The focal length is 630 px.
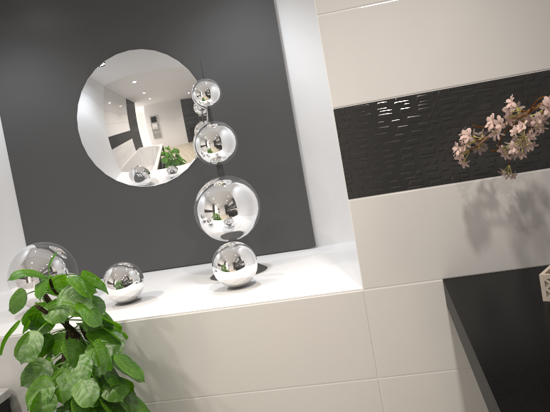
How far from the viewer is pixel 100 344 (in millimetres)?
1803

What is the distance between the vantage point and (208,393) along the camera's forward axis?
2.06 meters

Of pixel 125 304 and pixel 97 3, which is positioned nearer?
pixel 125 304

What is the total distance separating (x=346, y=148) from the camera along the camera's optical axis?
1893 millimetres

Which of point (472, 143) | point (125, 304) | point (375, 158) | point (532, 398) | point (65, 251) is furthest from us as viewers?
point (65, 251)

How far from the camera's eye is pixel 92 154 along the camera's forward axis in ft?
9.45

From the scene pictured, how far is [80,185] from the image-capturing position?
2919 mm

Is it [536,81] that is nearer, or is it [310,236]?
[536,81]

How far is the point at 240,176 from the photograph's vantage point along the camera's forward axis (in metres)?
2.79

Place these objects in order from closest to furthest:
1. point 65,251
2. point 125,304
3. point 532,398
point 532,398
point 125,304
point 65,251

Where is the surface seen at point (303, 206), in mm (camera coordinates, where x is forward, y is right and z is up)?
(2767, 125, -1)

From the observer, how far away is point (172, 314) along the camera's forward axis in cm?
205

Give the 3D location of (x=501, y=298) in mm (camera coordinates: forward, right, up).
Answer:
(1607, 575, -235)

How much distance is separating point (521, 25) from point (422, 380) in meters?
1.09

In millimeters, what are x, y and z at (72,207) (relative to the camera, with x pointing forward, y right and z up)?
(2938, -945, -4)

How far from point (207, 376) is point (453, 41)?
1.28 metres

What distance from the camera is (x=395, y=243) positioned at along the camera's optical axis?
191cm

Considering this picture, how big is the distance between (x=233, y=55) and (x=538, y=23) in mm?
1347

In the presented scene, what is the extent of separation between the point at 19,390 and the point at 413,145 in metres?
1.54

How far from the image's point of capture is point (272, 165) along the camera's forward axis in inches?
109

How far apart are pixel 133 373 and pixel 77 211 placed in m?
1.33

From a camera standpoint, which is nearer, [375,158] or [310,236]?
[375,158]

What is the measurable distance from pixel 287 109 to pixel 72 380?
1456 mm
